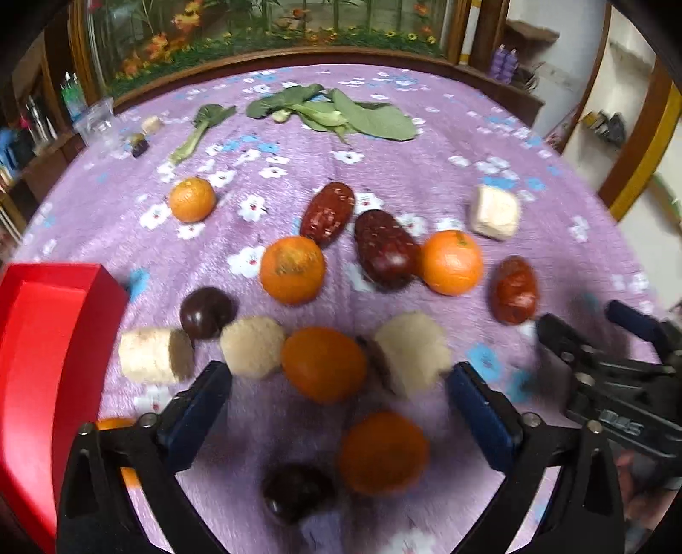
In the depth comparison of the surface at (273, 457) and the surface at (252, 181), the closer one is the surface at (273, 457).
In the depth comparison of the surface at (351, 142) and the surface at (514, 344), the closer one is the surface at (514, 344).
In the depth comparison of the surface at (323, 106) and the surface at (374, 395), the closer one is the surface at (374, 395).
